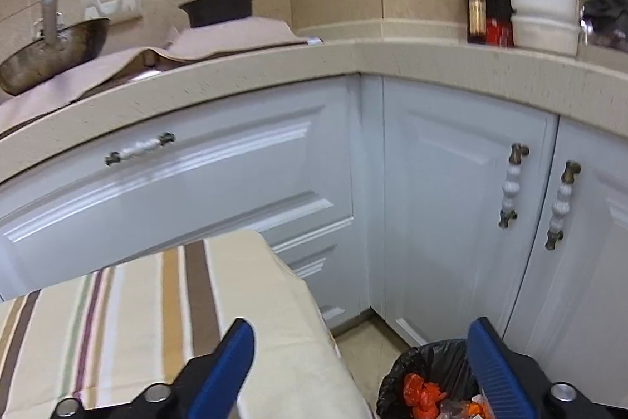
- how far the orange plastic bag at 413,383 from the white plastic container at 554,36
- roughly 77.7 cm
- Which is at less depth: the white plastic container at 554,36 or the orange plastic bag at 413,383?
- the orange plastic bag
